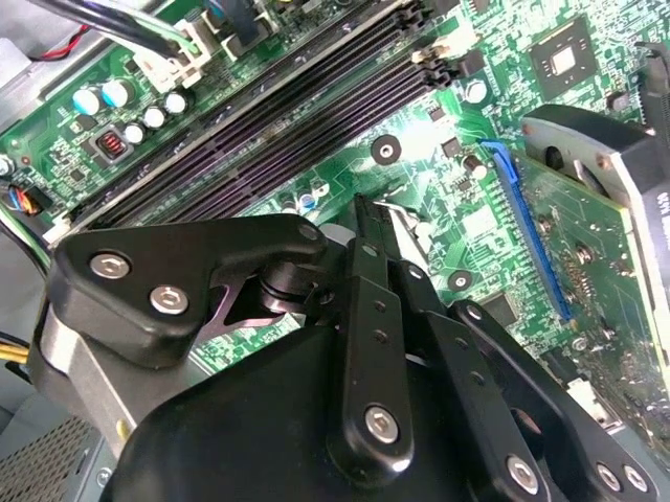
### Could you estimate how far the spot at pixel (166,332) is from the camera?
(1) 6.8 centimeters
(2) 4.2 centimeters
1

### Could you estimate how far the spot at pixel (601,264) is from the camera?
(1) 27.3 centimeters
(2) 12.9 centimeters
2

### Could you estimate how far the spot at pixel (19,121) is from the camera?
(1) 14.3 centimeters
(2) 31.1 centimeters
1

### Could you estimate how far the spot at pixel (134,173) is from the camera?
(1) 23.8 centimeters
(2) 39.4 centimeters
(3) 14.3 centimeters
3

